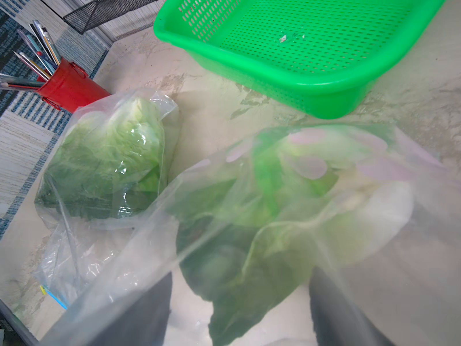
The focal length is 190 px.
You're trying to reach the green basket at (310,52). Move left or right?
right
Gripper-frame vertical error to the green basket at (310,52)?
up 4.2 in
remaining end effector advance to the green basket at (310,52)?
about 10.8 in
